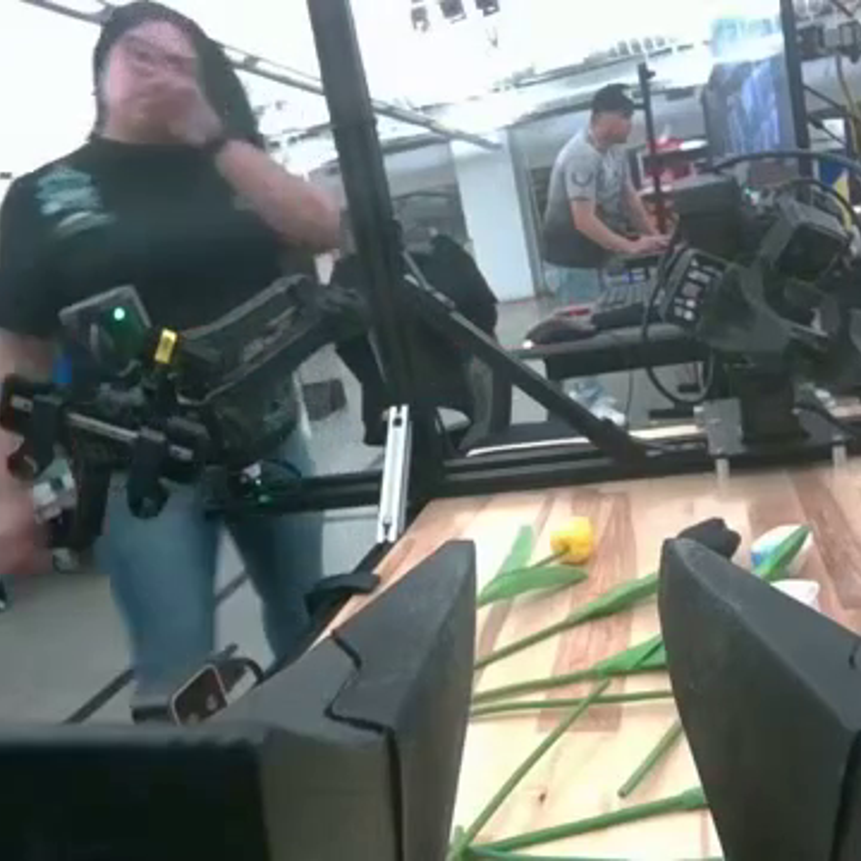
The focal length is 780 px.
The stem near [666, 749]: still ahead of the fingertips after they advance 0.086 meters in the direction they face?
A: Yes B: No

A

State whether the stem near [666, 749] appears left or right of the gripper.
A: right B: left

A

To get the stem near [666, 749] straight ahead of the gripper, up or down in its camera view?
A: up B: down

B

